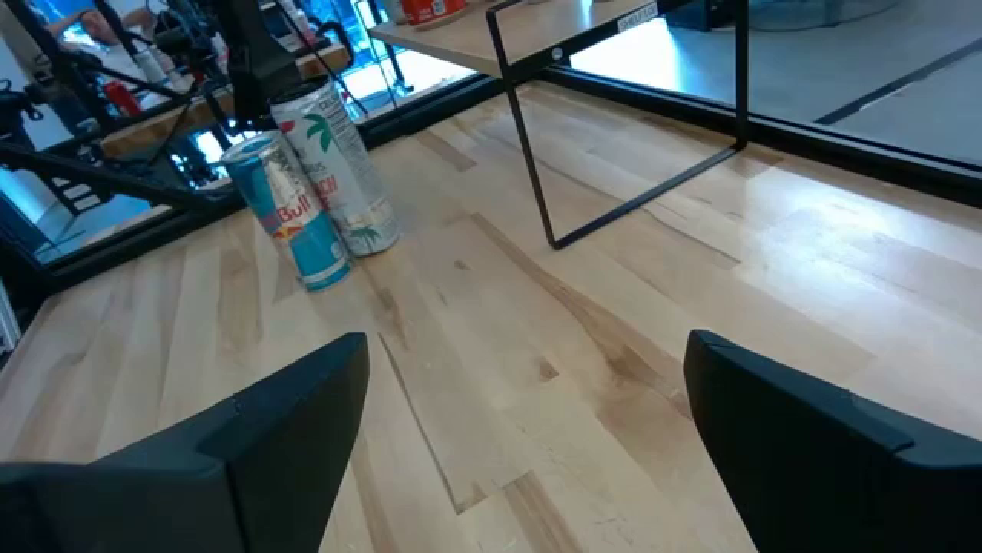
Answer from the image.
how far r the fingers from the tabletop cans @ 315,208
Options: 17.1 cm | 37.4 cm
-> 37.4 cm
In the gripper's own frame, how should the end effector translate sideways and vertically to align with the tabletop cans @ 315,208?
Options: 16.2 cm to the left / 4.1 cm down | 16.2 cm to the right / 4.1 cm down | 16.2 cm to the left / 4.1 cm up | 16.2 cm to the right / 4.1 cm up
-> 16.2 cm to the left / 4.1 cm down
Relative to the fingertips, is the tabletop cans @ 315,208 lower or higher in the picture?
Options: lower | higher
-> higher
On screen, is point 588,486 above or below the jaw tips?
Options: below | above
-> below
